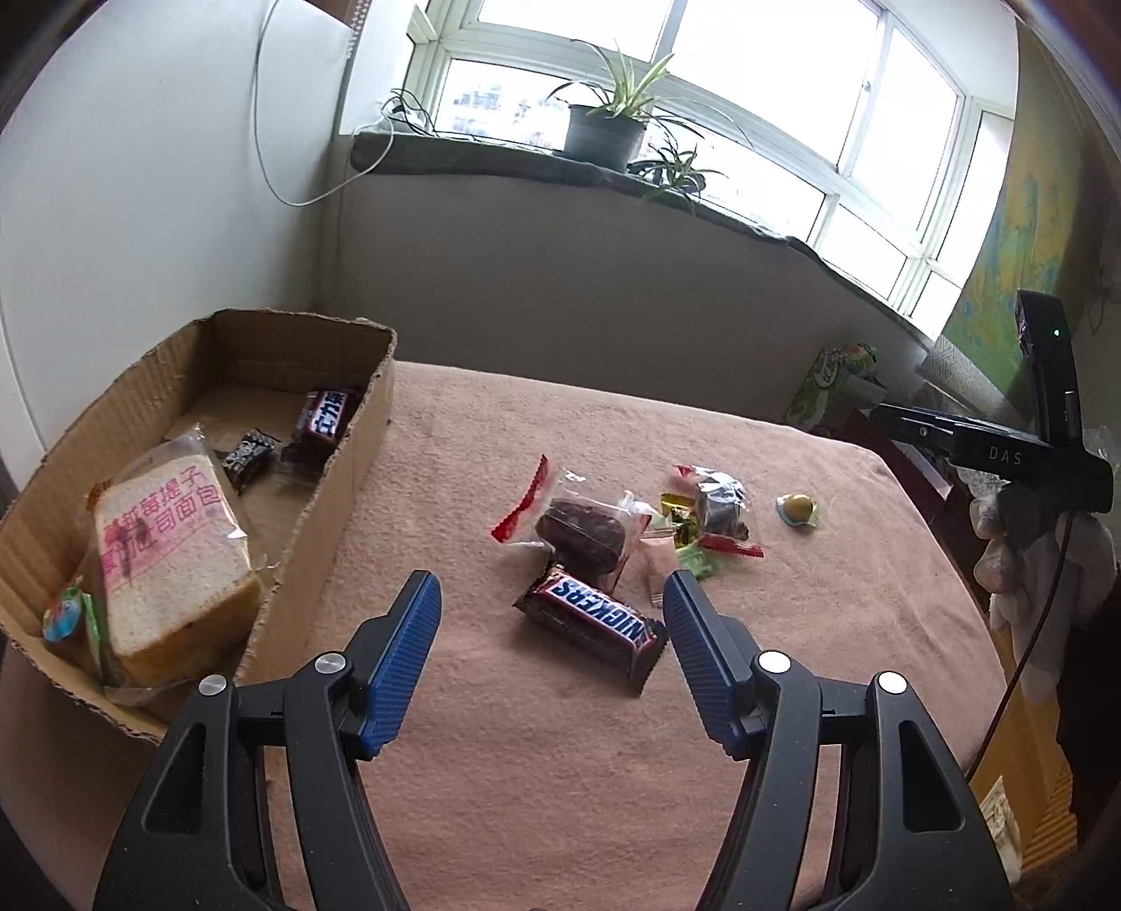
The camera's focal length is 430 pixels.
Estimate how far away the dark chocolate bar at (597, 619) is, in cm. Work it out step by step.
True size ≈ 2.7 cm
Endpoints: (578, 646), (612, 599)
Size in pixels = √((612 − 578)² + (646 − 599)²) = 58 px
Depth = focal length × true size / size in pixels = 430 × 2.7 / 58 = 20.0 cm
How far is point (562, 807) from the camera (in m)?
0.133
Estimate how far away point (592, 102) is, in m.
0.578
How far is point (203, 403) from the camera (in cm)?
23.7
